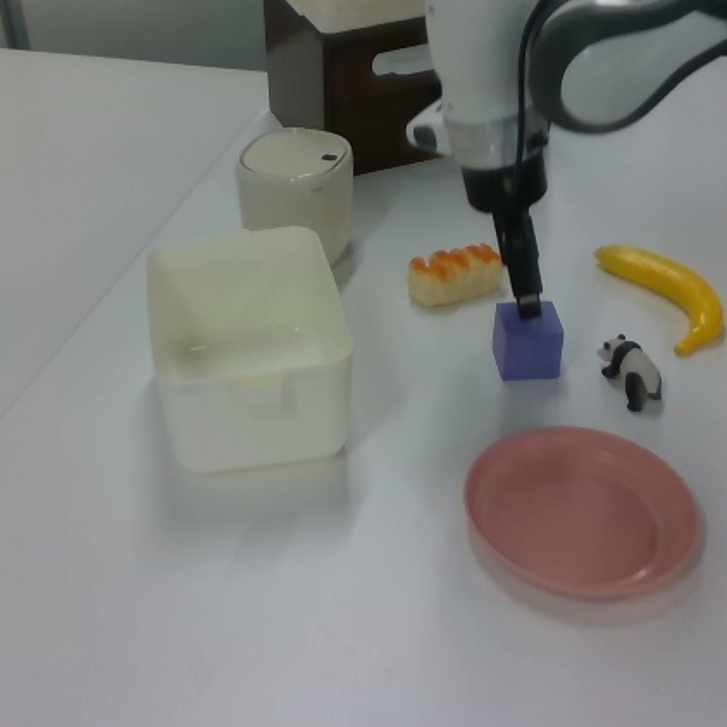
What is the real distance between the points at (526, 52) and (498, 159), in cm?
9.5
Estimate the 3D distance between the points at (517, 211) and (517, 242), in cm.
3.2
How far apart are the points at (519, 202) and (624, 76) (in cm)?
20.0
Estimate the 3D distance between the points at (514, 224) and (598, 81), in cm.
21.4
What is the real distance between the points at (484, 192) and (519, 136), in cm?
6.6
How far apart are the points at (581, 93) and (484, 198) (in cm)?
19.1
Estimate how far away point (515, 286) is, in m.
0.967
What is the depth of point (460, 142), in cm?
93.0
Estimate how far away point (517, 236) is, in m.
0.955
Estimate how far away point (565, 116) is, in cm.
80.7
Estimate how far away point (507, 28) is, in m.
0.855
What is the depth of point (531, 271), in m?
0.957
